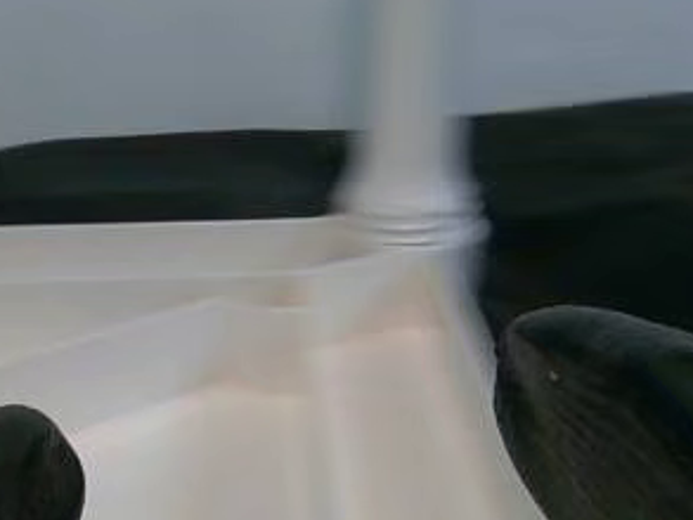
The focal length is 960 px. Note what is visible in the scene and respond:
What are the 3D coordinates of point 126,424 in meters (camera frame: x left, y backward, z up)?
(0.071, -0.304, -0.053)

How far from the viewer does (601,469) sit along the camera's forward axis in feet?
0.276

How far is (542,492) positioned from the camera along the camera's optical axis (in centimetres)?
10.1

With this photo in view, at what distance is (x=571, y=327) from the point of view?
9.7cm

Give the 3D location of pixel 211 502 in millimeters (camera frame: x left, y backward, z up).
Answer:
(39, -272, -70)

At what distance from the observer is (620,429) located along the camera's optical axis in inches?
3.21

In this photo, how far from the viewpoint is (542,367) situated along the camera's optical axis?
96mm

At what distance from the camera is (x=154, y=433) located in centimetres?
30.2

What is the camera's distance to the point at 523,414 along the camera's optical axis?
4.03 inches

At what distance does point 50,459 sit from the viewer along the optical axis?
0.092 meters

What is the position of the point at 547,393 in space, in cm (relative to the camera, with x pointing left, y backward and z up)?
(-1.9, -9.5, -1.3)

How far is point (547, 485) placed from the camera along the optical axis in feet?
0.323
